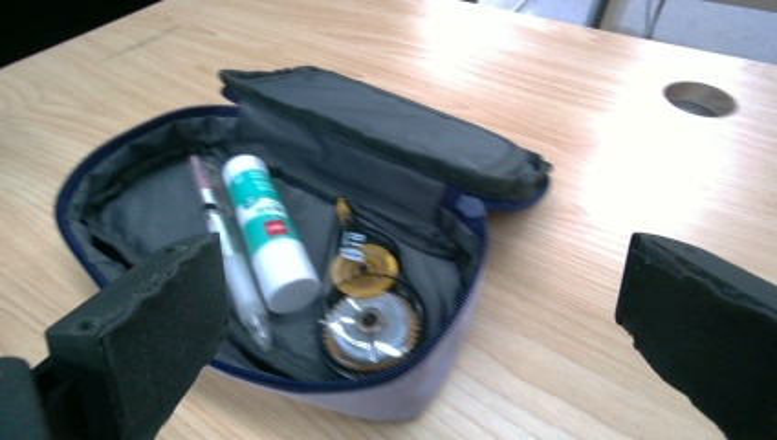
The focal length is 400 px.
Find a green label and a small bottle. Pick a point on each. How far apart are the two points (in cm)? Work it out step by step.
Green label: pixel (266, 222), depth ≈ 19.7 cm
Small bottle: pixel (284, 270), depth ≈ 17.9 cm
Offset in the image plane ≈ 2.5 cm
Depth offset = 19.7 - 17.9 = 1.8 cm
Straight-line distance = √(offset in the image plane² + depth offset²) = √(2.5² + 1.8²) = 3.1 cm
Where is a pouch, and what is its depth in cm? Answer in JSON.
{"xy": [349, 142], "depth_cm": 21.6}
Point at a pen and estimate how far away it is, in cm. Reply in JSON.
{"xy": [240, 283], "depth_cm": 18.9}
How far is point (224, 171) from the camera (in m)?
0.231
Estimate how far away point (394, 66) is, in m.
0.350
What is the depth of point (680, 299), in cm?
7.1
